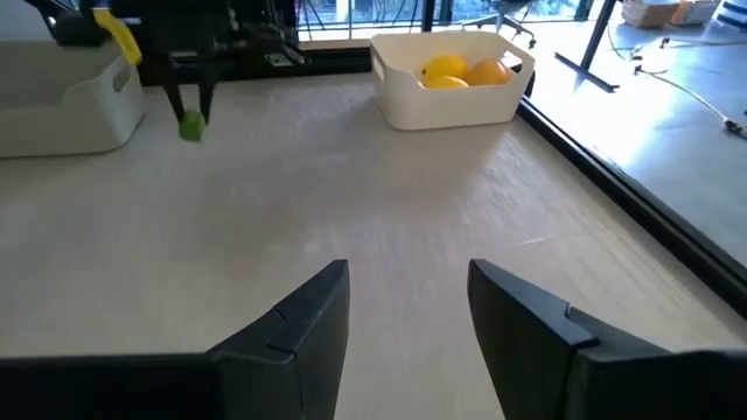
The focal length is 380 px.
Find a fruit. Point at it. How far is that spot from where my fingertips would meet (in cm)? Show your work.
Where the fingertips would meet: at (417, 274), depth ≈ 10.9 cm
Fruit: at (488, 74), depth ≈ 51.5 cm
Ahead = object depth - fingertip depth = 51.5 - 10.9 = 40.6 cm
Right of the fingertips ≈ 13.6 cm
Down from the fingertips ≈ -20.4 cm
Straight-line distance = sqrt(ahead^2 + right^2 + down^2) = sqrt(40.6^2 + 13.6^2 + (-20.4)^2) = 47.4 cm
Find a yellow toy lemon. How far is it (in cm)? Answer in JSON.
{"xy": [447, 82], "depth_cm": 48.7}
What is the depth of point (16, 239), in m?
0.32
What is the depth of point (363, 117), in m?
0.52
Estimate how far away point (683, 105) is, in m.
2.62
